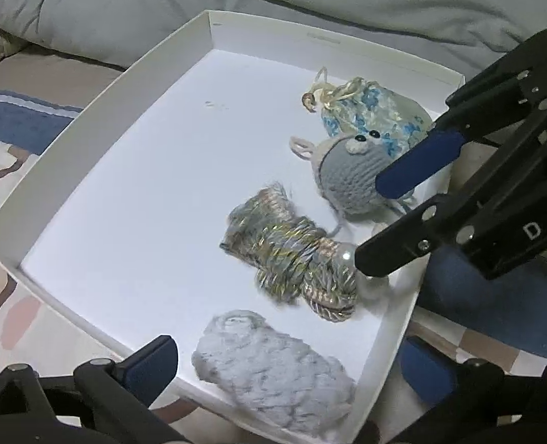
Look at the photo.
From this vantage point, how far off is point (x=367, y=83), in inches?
It's roughly 11.9 in from the lens.

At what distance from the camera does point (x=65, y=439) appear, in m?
0.056 m, roughly.

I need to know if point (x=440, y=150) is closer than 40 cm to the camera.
Yes.

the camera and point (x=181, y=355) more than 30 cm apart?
No.

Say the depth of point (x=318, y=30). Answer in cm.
The depth is 33.3 cm.

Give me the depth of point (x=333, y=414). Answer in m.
That's 0.168 m.

